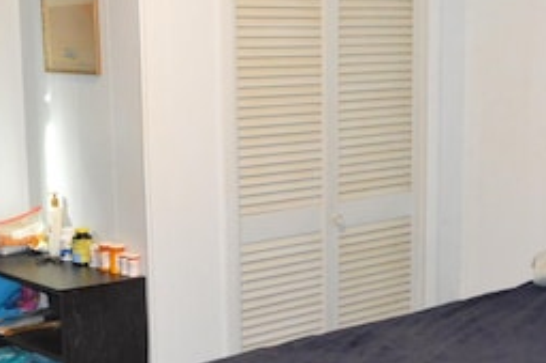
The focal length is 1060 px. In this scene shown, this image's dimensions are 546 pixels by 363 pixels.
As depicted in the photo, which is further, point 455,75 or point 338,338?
point 455,75

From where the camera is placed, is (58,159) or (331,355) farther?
(58,159)

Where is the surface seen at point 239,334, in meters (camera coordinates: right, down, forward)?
(-0.12, 0.55, 3.79)

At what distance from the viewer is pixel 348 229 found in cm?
413

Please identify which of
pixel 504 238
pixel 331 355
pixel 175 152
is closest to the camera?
pixel 331 355

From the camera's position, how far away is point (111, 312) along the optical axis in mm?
3495

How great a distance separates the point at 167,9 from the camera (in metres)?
3.52

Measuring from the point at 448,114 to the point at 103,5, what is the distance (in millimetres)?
1521

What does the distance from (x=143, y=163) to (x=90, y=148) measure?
342mm

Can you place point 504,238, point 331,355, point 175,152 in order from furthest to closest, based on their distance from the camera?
point 504,238
point 175,152
point 331,355

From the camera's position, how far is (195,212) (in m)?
3.65

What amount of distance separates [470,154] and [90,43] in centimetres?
166

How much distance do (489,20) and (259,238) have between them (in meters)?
1.34

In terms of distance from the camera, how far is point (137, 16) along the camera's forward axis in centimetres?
348

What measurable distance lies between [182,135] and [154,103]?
0.15 m

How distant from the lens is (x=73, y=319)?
3.43m

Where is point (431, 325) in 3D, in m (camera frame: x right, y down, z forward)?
(0.51, 0.46, 3.35)

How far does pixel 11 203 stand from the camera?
4147 millimetres

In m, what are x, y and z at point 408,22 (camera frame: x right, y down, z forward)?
(0.55, -0.64, 4.27)

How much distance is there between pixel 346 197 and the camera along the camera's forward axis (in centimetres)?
411

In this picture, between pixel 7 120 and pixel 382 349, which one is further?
pixel 7 120

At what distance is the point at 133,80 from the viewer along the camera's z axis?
3.54 m

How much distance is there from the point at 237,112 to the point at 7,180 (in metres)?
0.99
